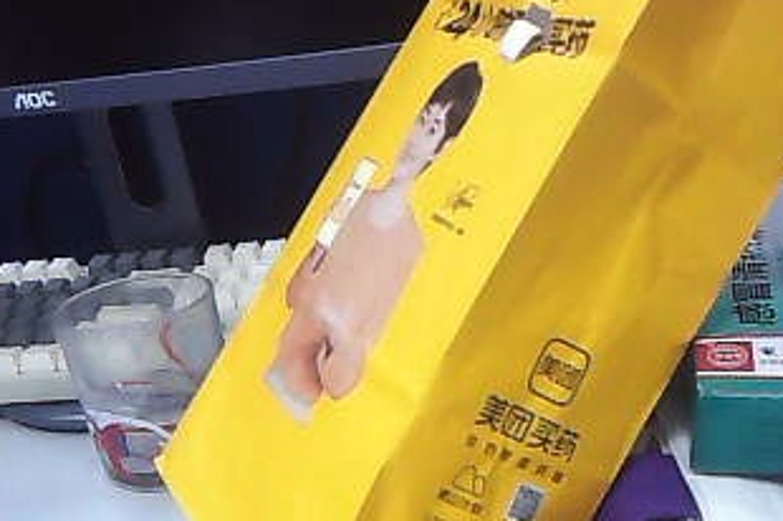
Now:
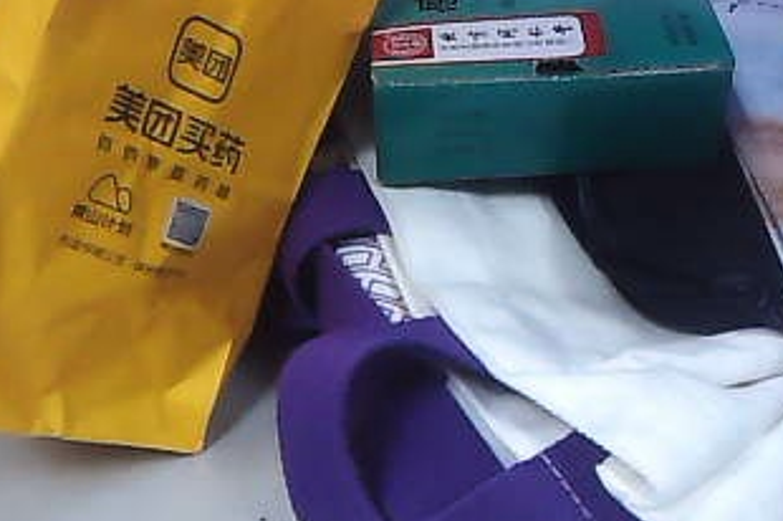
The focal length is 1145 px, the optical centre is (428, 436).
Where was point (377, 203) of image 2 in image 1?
[689, 489]
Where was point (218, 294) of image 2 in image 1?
out of view
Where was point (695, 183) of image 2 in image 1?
out of view
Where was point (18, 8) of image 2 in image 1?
[415, 329]
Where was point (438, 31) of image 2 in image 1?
[757, 345]
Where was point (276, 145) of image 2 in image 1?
[605, 437]
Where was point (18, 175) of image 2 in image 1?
[401, 466]
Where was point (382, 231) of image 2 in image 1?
[693, 516]
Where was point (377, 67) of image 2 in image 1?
[702, 376]
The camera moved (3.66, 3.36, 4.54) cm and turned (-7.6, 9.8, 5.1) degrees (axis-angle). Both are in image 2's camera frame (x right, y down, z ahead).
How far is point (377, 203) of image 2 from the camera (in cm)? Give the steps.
Same point in image 1: (689, 489)
Lens distortion: small
Without the rotation = (689, 489) rotated by (7.6, -9.8, -5.1) degrees = (486, 323)
Disparity in y = 323 - 203 = 120 px
Pixels from centre = 323 - 436 = -113 px
Depth = (focal length * move down - pixels from centre * move ahead) / disparity = (1145 * 3.36 - (-113) * 4.54) / 120 = (3847.2 - (-513.02)) / 120 = 4360.22 / 120 = 36.3 cm
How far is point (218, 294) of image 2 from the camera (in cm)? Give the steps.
Same point in image 1: out of view, so can't triangulate
Depth by eye ~ 35.8 cm
